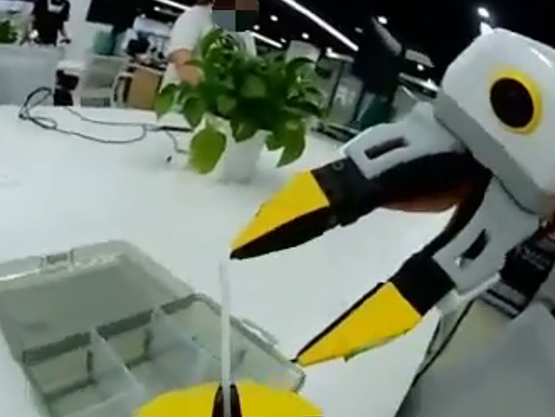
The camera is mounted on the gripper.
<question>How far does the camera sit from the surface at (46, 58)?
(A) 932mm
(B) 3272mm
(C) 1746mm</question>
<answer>A</answer>
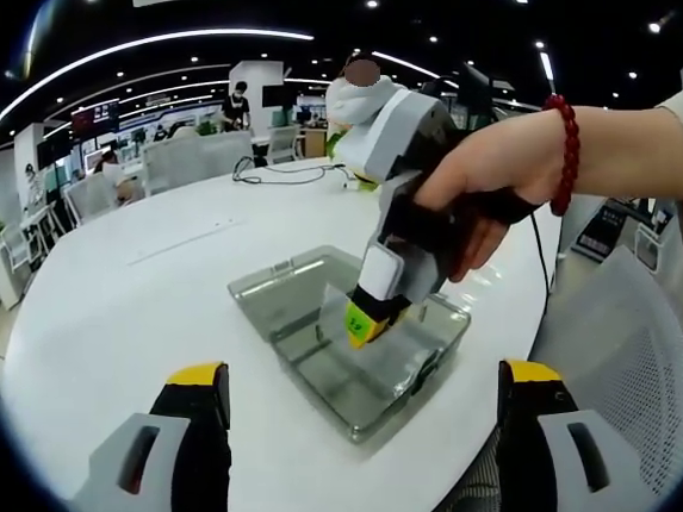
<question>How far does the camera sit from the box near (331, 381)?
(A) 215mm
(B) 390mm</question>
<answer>A</answer>
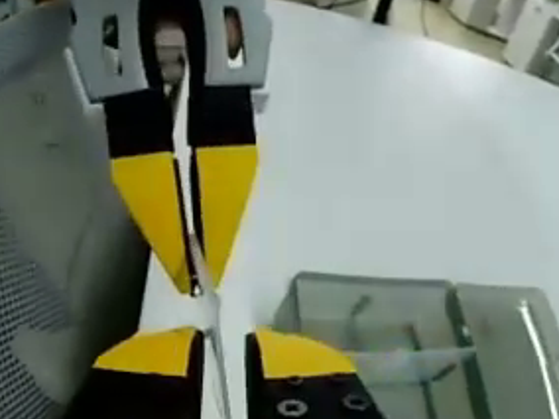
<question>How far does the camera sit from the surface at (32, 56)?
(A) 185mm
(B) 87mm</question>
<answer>A</answer>
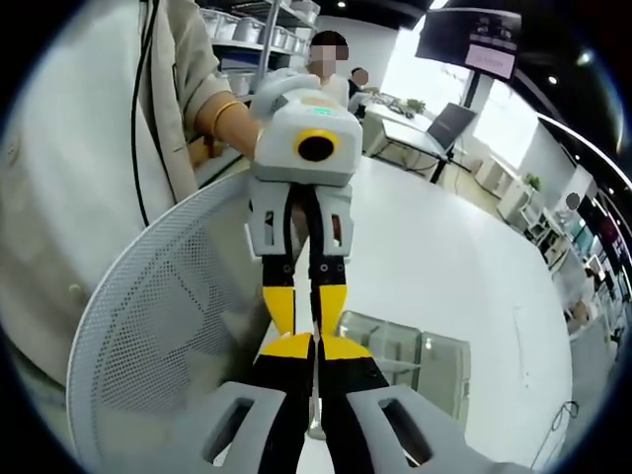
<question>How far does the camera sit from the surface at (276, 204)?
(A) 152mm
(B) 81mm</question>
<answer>A</answer>
